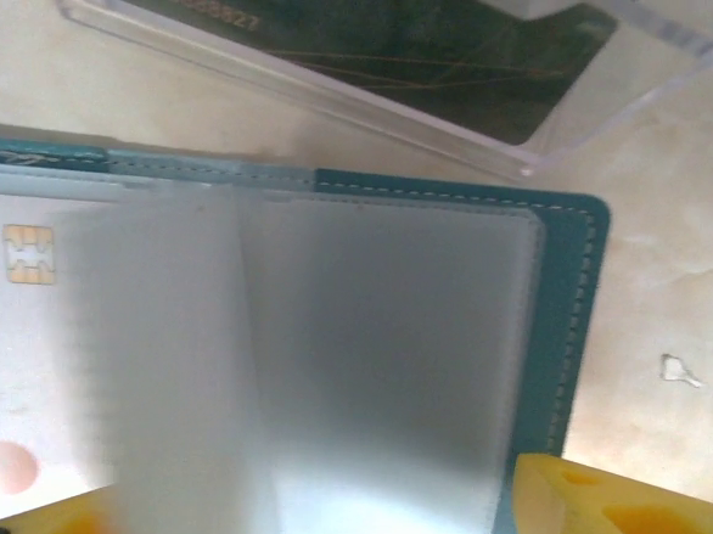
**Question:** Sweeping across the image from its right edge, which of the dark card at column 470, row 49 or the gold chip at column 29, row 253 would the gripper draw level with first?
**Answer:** the dark card

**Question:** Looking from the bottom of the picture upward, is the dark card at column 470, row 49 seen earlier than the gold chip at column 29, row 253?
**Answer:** no

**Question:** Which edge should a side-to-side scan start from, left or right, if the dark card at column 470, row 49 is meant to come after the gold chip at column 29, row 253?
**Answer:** left

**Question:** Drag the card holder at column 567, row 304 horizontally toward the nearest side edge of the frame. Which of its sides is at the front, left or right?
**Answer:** right

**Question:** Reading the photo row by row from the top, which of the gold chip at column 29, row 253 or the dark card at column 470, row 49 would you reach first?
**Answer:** the dark card

